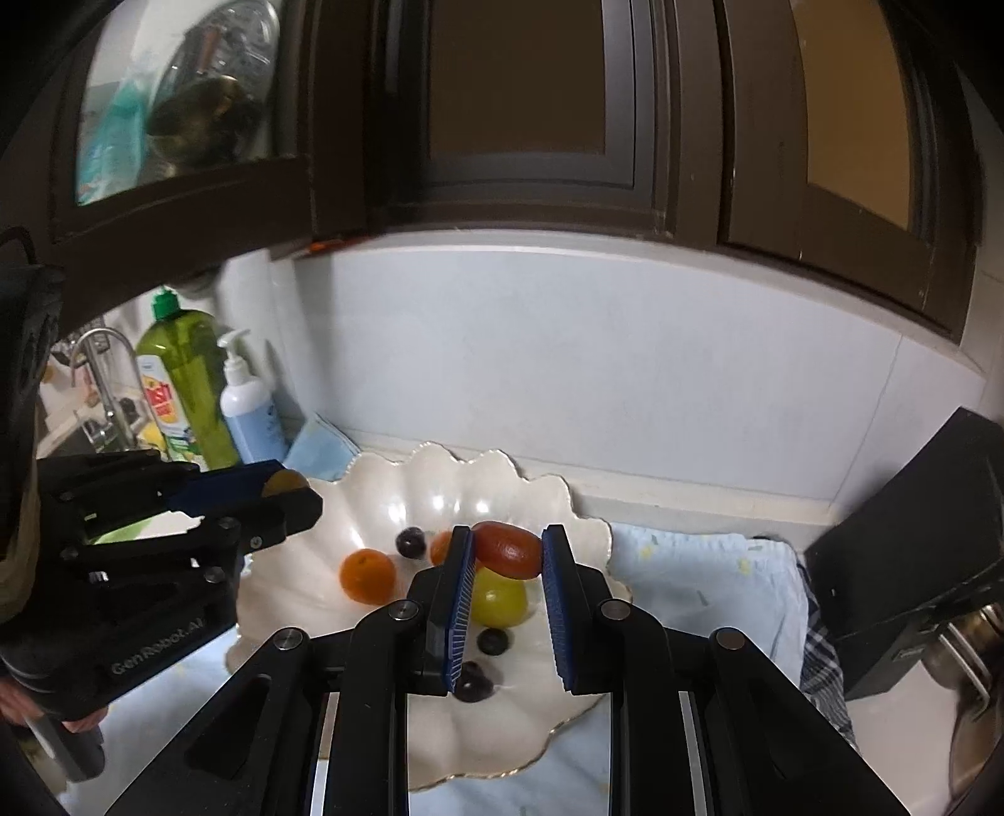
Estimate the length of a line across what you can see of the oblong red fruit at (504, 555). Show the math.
Physical size ≈ 1.6 cm
Opposite edges: (499, 574), (513, 526)
Size in pixels = √((513 - 499)² + (574 - 526)²) = 50 px
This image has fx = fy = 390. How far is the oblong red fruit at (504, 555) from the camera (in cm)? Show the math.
Distance from the camera = focal length × physical size / size in pixels = 390 × 1.6 / 50 = 12.5 cm
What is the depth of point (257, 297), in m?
0.330
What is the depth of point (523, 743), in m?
0.155
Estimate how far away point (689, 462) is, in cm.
31.3
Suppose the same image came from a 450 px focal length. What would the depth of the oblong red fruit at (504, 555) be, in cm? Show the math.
Distance from the camera = focal length × physical size / size in pixels = 450 × 1.6 / 50 = 14.4 cm
